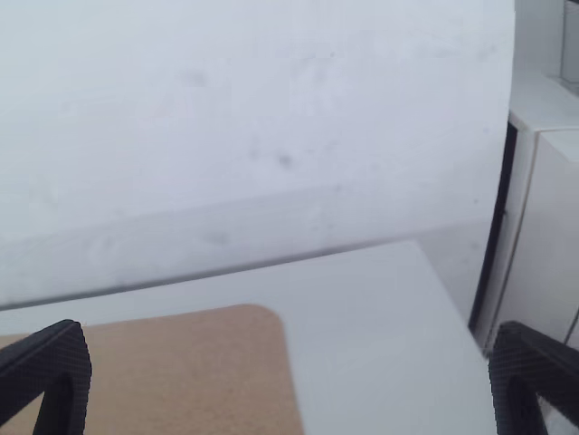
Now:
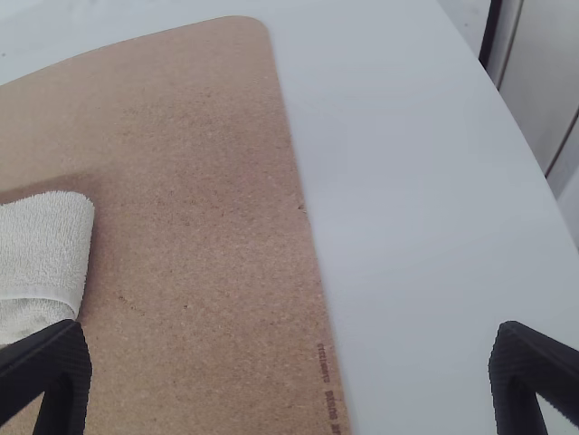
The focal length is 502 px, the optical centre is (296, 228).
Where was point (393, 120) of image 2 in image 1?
[393, 414]
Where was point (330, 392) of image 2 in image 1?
out of view
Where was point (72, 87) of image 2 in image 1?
[101, 357]
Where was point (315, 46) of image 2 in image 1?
[324, 342]
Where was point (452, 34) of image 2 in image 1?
[449, 317]
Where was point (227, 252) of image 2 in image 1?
out of view
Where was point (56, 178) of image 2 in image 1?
out of view
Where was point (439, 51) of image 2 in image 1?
[436, 338]
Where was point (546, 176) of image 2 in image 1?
hidden
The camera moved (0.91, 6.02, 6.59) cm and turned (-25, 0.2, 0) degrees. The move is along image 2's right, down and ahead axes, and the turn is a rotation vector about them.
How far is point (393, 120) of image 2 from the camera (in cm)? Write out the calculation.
Same point in image 1: (393, 414)
Lens distortion: too large to triangulate
Estimated depth: about 36.9 cm
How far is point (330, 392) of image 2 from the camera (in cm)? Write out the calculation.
Same point in image 1: out of view, so can't triangulate
Estimated depth: about 27.1 cm
